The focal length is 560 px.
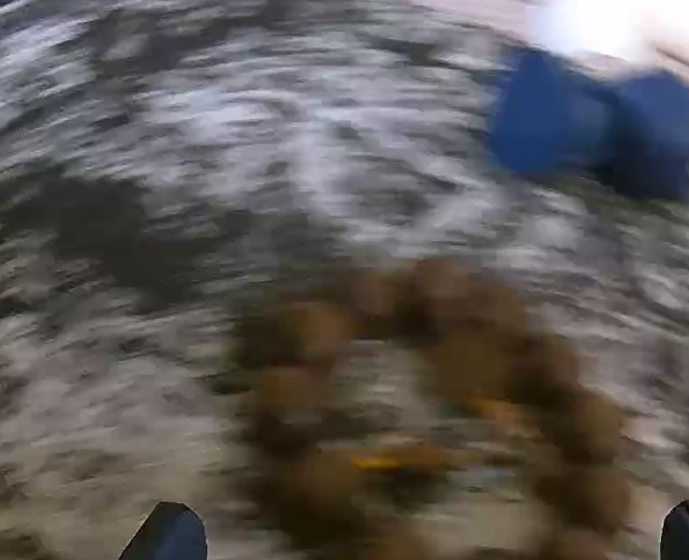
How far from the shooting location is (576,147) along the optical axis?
21.0 centimetres

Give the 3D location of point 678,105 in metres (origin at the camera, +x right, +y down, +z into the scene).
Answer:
(0.136, -0.075, 0.214)

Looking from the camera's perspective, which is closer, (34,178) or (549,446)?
(549,446)

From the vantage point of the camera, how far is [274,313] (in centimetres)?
15.0

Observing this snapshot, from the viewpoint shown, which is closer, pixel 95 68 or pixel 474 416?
pixel 474 416

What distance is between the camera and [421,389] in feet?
0.46

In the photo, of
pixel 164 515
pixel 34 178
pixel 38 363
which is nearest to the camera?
pixel 164 515

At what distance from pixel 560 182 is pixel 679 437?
0.12 m

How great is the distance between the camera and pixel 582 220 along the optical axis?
0.717 ft

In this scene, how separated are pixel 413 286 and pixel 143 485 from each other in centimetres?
8.1

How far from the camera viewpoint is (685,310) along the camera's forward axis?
7.66 inches

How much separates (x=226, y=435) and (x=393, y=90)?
18.1 centimetres

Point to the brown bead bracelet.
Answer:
[439,443]

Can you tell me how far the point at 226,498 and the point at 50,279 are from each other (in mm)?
76

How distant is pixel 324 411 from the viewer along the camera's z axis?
13.2cm

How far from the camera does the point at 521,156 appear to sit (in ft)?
0.72

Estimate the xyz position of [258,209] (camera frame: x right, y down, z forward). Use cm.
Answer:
(-2.6, -2.1, 18.0)

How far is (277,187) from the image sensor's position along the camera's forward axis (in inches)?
7.51

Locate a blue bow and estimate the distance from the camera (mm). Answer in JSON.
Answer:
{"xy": [598, 127], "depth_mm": 212}
